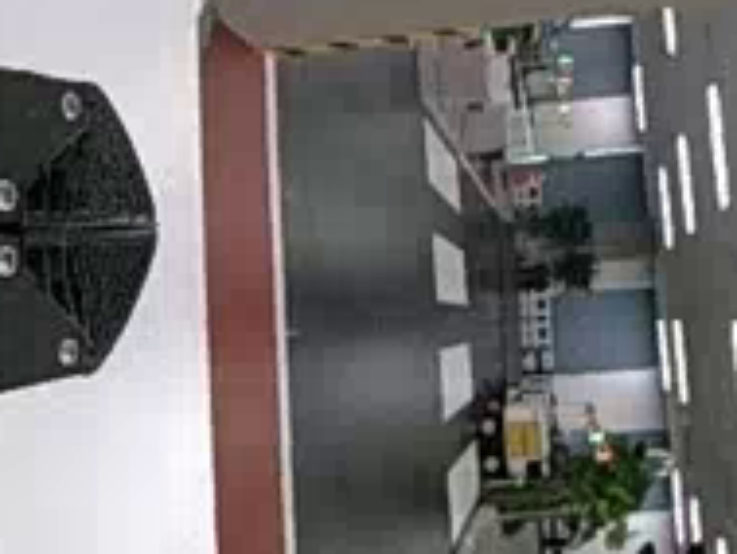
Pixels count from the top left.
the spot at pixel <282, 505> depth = 10 feet
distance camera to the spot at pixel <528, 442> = 29 feet
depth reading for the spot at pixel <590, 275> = 37 feet
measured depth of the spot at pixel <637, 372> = 37 feet
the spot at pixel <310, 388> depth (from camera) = 11 feet
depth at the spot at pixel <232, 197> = 9 feet
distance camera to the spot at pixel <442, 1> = 9 feet
